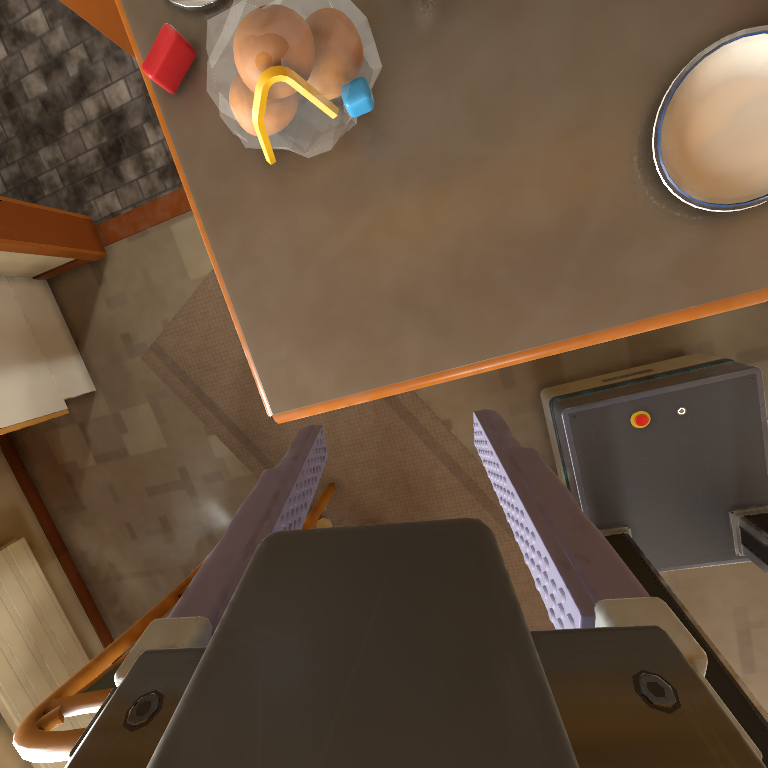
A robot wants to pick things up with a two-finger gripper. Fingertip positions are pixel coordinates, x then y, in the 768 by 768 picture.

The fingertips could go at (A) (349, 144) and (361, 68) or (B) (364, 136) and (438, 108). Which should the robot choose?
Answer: A

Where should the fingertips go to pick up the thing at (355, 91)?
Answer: [[340, 121], [385, 92]]

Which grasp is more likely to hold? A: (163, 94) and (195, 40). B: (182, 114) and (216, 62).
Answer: A

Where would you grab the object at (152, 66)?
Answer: [[157, 98], [197, 31]]

